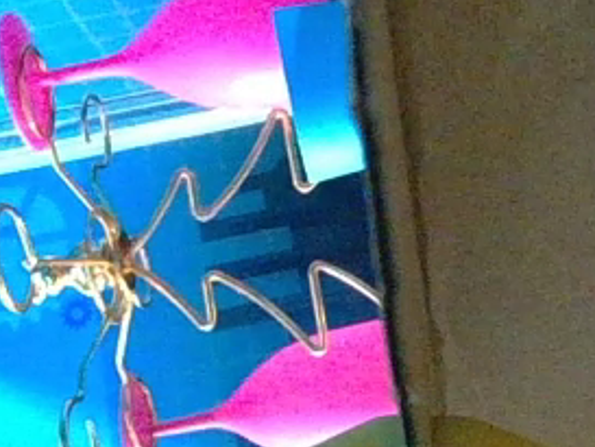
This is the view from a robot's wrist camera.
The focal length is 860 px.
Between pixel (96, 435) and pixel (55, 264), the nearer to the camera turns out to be pixel (55, 264).
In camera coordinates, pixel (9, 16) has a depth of 45.8 centimeters.
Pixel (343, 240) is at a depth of 83.3 centimeters.
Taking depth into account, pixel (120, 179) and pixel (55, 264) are 37.5 centimeters apart.
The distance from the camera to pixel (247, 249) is 84.2 centimeters.
